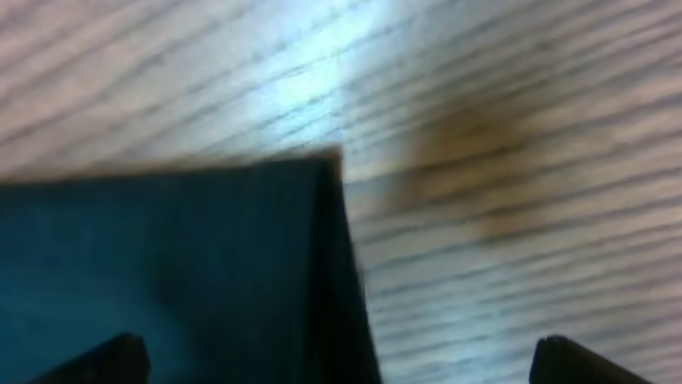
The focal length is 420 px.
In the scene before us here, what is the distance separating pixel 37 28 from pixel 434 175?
0.125m

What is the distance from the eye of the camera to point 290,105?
121mm

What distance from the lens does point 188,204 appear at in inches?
4.92

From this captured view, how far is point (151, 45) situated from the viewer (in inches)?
4.76

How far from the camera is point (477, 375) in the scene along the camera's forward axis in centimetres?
13.5

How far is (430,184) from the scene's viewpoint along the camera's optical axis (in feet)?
0.400

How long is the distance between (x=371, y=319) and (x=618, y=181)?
84 millimetres

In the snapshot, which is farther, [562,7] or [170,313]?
[170,313]

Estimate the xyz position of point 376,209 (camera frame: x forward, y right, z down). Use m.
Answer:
(0.125, 0.011, 0.005)

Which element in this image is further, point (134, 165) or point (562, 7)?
point (134, 165)

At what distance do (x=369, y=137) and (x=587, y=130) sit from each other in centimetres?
6.0

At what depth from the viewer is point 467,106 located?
11.6cm

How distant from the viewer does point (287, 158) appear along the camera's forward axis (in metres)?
0.124

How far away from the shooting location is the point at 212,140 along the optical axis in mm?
125

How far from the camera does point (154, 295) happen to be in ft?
0.424

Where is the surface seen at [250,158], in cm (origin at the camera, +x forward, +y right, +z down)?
(12.5, -2.7, -1.0)

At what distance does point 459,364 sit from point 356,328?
36mm

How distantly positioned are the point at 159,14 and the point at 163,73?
16 millimetres

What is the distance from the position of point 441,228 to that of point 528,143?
34 millimetres

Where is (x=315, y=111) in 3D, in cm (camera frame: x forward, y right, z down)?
(12.0, -0.7, -2.3)

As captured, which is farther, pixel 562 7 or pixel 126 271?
pixel 126 271
